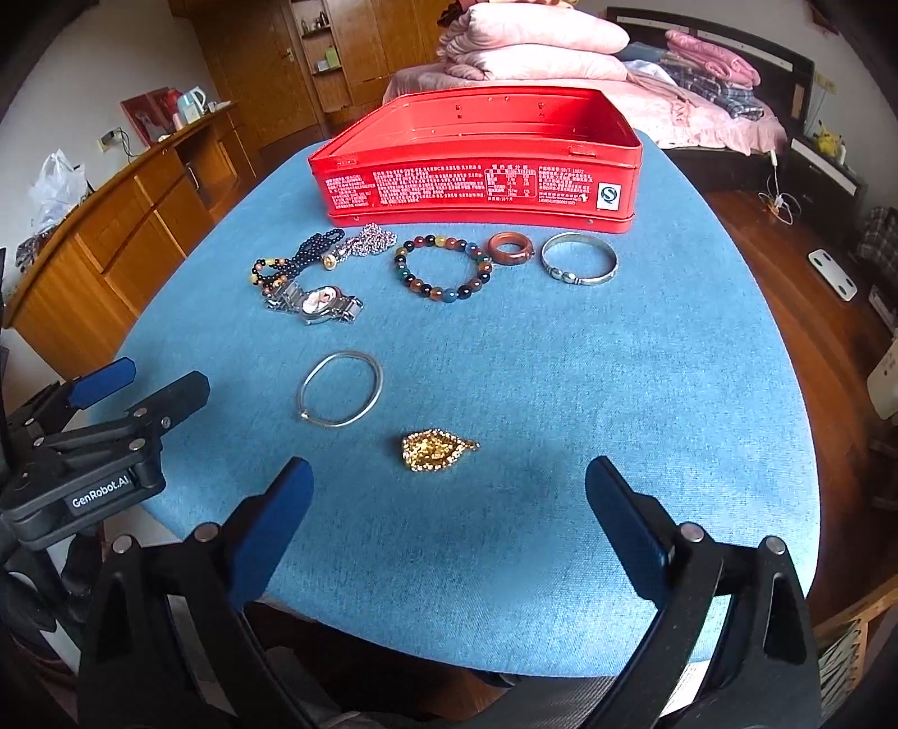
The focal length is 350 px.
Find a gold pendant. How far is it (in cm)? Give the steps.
Position in the image: (431, 449)
Opposite edges: (402, 451), (477, 448)
Size in pixels = sqrt((477 - 402)**2 + (451 - 448)**2) = 75 px
Physical size ~ 3.2 cm
Distance from the camera = focal length * physical size / size in pixels = 350 * 3.2 / 75 = 14.9 cm
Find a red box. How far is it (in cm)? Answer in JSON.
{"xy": [528, 155], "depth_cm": 18.3}
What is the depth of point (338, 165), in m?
0.215
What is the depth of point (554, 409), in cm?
14.7
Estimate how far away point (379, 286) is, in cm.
21.2
